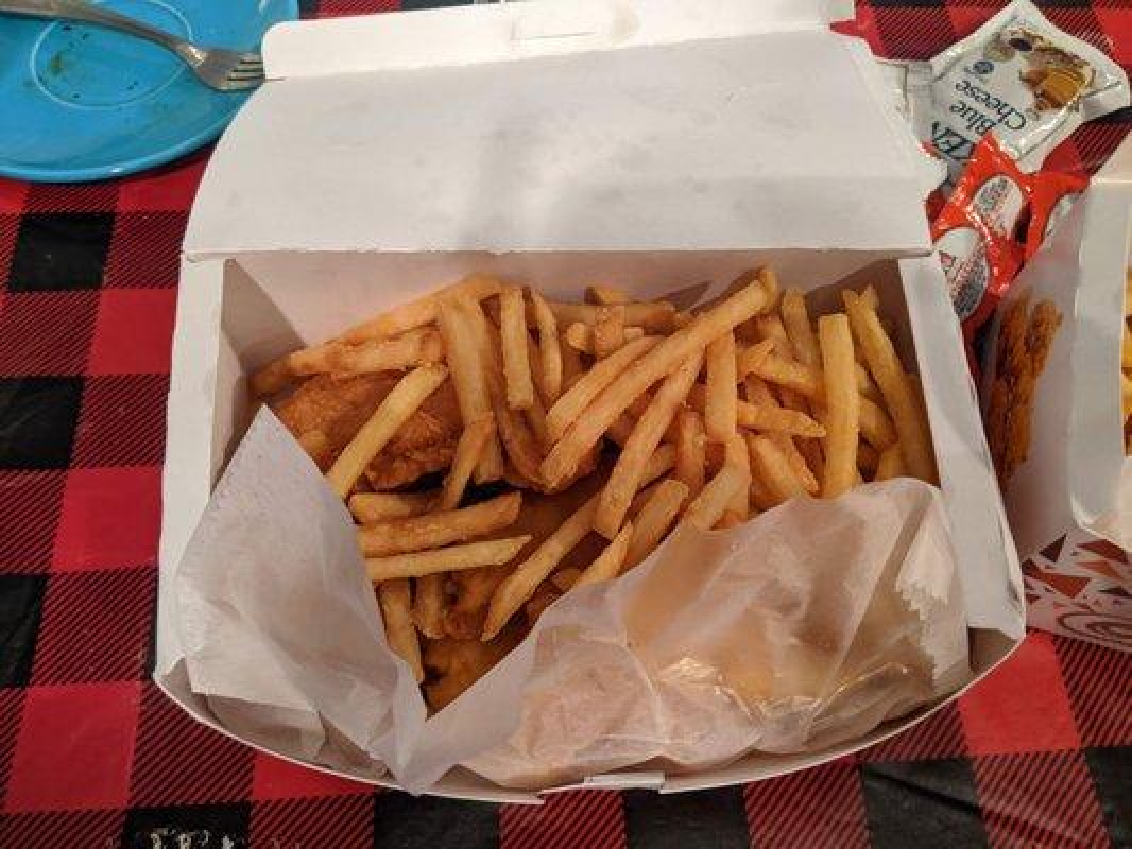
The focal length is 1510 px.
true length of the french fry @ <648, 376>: 8 cm
